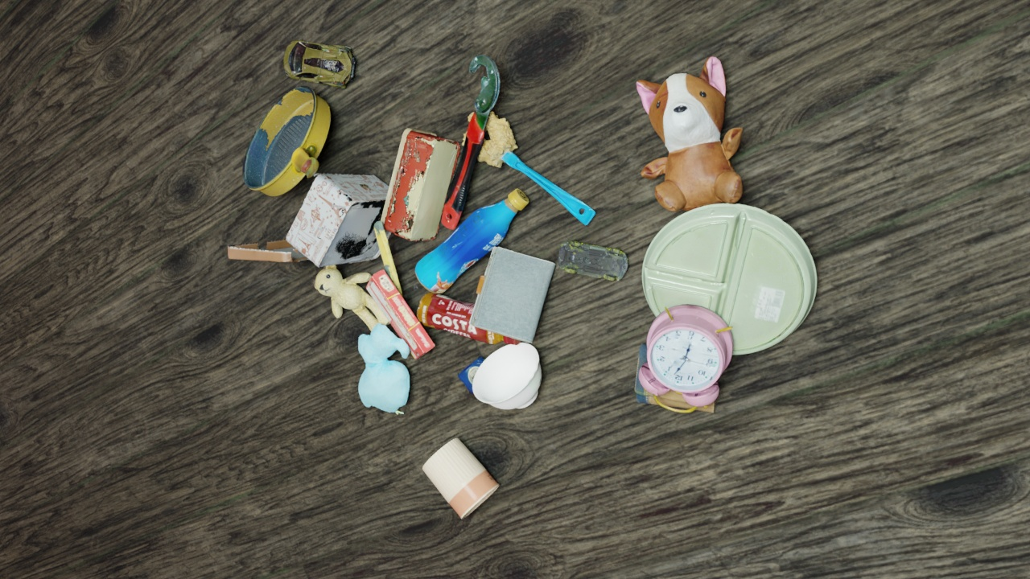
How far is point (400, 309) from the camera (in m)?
1.22
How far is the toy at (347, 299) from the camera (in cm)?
127.7
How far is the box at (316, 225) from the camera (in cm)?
121.9
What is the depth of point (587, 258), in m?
1.09
